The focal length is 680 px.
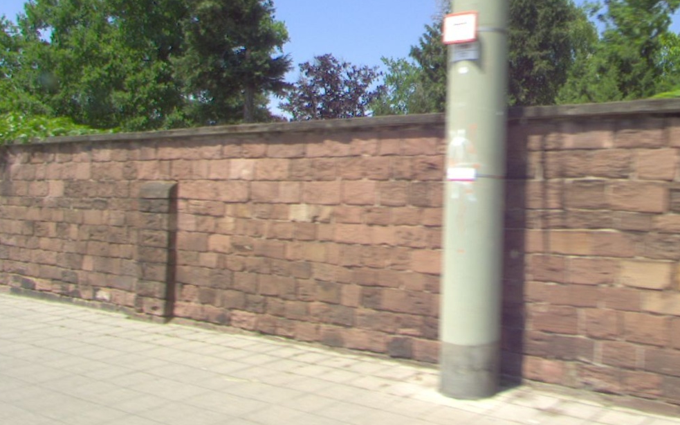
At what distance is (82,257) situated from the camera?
885 cm

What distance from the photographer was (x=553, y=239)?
4.62 metres

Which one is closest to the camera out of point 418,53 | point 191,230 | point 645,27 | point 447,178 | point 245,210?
point 447,178

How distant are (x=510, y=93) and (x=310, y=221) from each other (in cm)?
243

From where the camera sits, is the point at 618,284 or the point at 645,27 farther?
the point at 645,27

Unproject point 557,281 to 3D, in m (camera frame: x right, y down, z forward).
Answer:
(1.53, 0.47, 4.61)

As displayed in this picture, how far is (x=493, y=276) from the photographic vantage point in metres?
4.51

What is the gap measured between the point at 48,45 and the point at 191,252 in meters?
34.5

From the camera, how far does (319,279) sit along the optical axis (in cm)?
621

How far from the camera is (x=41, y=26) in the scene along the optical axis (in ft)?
134

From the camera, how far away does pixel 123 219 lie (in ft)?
27.3

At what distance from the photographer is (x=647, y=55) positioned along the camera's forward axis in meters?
19.5

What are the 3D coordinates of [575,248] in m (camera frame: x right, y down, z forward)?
(1.62, 0.24, 4.51)

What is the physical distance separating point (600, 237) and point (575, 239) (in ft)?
0.63

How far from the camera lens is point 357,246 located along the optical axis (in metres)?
5.90

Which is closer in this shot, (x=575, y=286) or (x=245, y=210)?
(x=575, y=286)

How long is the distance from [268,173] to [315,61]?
184 ft

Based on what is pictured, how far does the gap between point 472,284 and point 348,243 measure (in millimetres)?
1681

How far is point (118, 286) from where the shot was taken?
8.36 metres

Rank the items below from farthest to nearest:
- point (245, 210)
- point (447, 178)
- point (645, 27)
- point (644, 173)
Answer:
point (645, 27) → point (245, 210) → point (447, 178) → point (644, 173)

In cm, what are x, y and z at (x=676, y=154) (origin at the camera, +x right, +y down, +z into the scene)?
(214, -35, 404)

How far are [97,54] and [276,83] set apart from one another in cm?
2341

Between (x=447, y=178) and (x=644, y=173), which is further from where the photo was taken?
(x=447, y=178)
